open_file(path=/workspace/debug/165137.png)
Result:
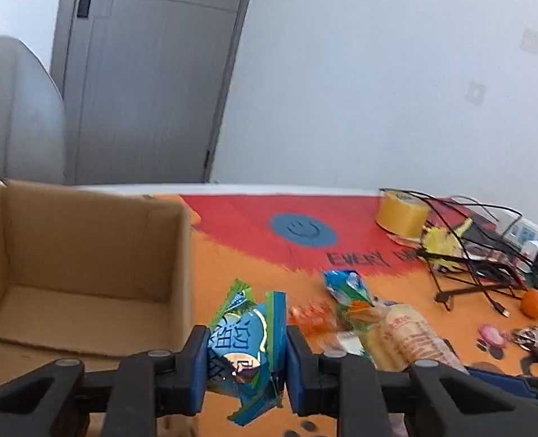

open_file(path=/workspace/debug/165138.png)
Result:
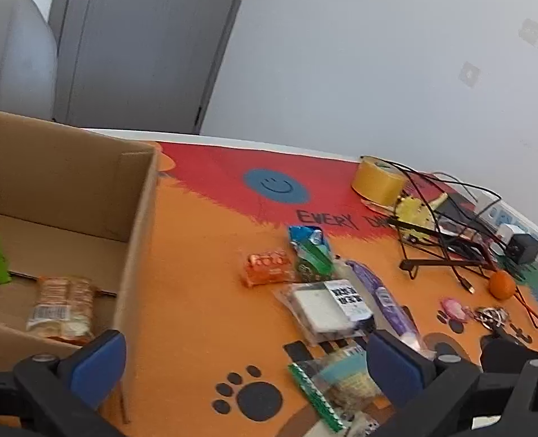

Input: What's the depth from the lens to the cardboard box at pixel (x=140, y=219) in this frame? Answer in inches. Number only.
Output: 9.2
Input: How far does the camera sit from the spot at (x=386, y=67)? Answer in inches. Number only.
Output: 44.6
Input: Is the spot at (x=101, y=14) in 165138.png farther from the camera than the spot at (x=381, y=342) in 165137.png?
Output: yes
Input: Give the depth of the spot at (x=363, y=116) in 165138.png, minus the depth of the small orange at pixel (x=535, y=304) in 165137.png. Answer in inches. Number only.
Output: 28.8
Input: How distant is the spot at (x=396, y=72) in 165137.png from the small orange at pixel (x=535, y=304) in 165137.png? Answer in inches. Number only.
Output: 32.9
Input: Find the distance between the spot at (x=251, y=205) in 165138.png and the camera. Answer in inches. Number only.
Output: 19.8
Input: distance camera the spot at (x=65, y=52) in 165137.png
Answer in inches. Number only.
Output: 61.9
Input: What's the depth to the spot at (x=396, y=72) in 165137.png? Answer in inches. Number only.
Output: 44.5
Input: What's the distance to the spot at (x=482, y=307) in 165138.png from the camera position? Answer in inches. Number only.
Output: 19.0
